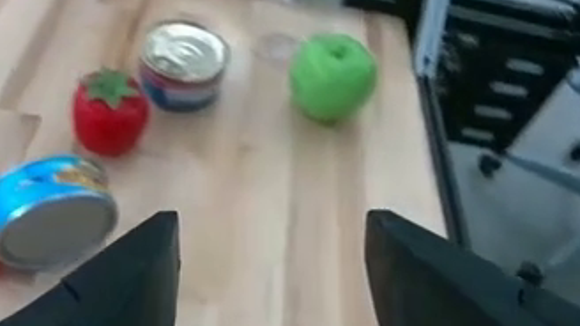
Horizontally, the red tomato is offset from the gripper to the left.
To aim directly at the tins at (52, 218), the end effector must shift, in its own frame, down.
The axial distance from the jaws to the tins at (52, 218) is 22 centimeters.
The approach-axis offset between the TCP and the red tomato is 33 centimeters.
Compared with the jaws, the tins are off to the left.
